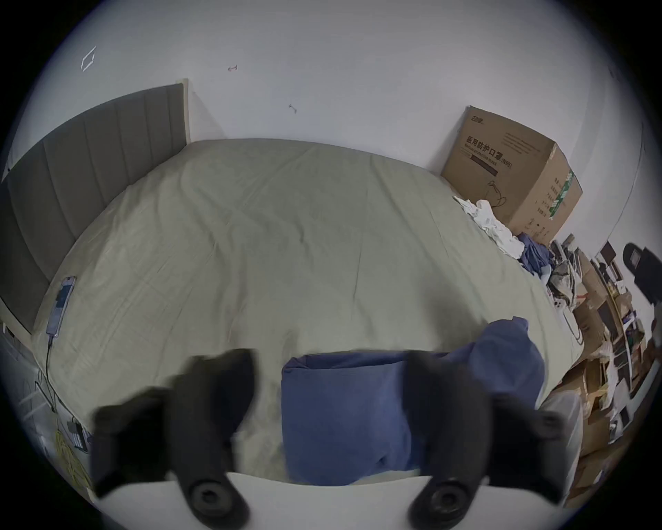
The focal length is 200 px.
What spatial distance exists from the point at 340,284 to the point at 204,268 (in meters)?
0.222

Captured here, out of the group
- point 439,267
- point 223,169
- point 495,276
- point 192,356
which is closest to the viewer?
point 192,356

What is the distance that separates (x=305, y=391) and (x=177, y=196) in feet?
1.766

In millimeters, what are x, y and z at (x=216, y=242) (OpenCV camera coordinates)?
(-207, -43, 315)

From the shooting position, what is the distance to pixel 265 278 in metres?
0.287

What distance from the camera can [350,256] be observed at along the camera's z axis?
13.90 inches

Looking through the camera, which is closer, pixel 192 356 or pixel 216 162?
pixel 192 356

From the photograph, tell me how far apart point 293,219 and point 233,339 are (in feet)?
0.864

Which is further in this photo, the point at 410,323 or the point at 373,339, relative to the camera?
the point at 410,323

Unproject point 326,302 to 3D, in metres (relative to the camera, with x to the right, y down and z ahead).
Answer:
(-0.007, 0.053, 0.281)

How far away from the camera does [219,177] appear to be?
18.99 inches

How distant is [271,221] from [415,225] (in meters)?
0.358

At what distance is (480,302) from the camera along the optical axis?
33.9 centimetres

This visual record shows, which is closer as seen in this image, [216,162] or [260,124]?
[216,162]

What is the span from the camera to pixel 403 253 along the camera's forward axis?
15.33 inches

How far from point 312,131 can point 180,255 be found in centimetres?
90.3

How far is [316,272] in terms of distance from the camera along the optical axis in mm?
314

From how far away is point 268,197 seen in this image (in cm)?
43.7

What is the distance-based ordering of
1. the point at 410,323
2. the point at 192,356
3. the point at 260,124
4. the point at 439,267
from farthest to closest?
the point at 260,124
the point at 439,267
the point at 410,323
the point at 192,356

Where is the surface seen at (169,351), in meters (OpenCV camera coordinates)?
(-0.207, 0.110, 0.179)

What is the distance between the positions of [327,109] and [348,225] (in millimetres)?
774

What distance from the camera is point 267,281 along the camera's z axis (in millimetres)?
285

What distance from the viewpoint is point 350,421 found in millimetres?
171
